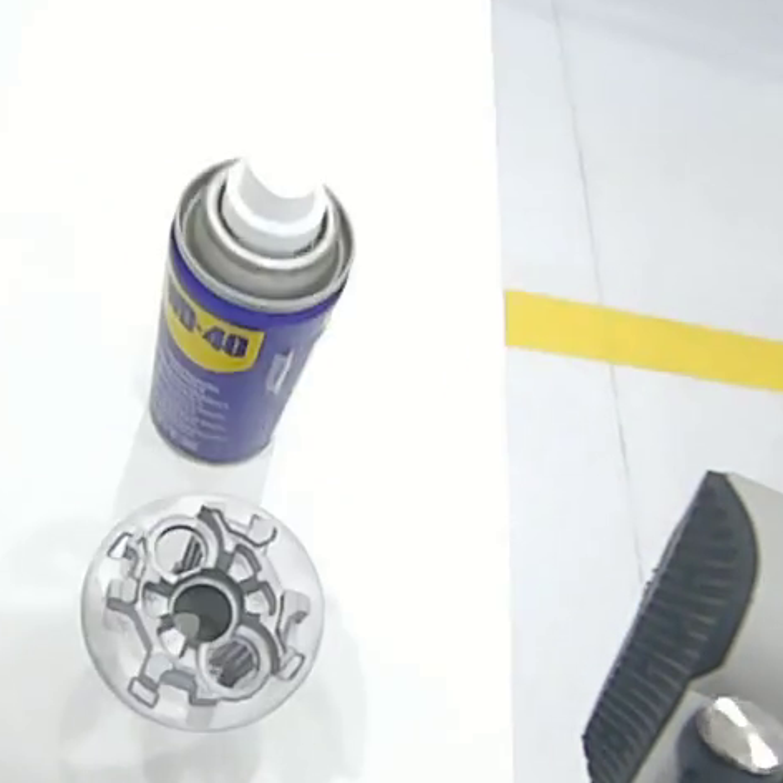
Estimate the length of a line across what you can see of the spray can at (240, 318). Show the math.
Physical size ~ 4.0 cm
Opposite edges: (163, 293), (316, 343)
Size in the image = sqrt((316 - 163)**2 + (343 - 293)**2) = 161 px
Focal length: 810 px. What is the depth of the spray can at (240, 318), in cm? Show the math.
Distance from the camera = focal length * physical size / size in the image = 810 * 4.0 / 161 = 20.1 cm
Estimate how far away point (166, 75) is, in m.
0.322
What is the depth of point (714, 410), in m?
1.115
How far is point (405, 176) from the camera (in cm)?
33.0
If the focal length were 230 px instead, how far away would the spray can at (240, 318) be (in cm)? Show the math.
Distance from the camera = focal length * physical size / size in the image = 230 * 4.0 / 161 = 5.7 cm
